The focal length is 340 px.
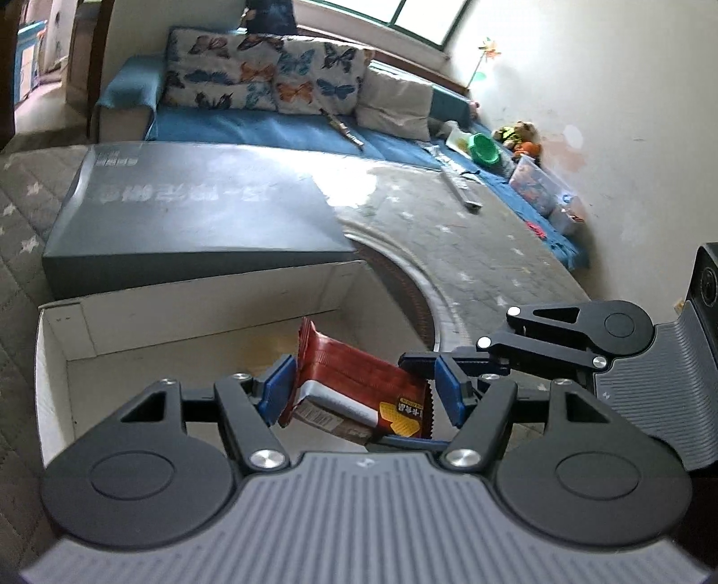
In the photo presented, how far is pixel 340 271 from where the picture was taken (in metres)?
0.296

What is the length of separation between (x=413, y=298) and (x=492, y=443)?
13.80 inches

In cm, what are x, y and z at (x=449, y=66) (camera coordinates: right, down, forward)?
(81.6, -208.0, 269.7)

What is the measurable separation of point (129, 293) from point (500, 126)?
2.885m

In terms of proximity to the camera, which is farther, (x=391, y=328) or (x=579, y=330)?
(x=391, y=328)

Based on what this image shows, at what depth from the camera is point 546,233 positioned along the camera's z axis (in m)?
1.790

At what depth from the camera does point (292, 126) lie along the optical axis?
4.800 ft

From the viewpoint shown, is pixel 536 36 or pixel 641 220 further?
pixel 536 36

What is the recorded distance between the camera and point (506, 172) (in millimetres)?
2229

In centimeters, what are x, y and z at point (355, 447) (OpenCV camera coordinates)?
(-0.8, 13.3, 24.3)

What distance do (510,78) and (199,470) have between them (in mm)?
3053

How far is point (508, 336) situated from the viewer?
0.523ft

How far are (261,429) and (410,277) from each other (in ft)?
1.243

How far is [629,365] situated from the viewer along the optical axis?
0.117m

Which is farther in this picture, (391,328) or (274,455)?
(391,328)

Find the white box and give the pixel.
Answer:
(59, 382)

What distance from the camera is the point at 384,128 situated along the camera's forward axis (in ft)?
6.311

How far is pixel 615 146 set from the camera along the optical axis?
1696mm
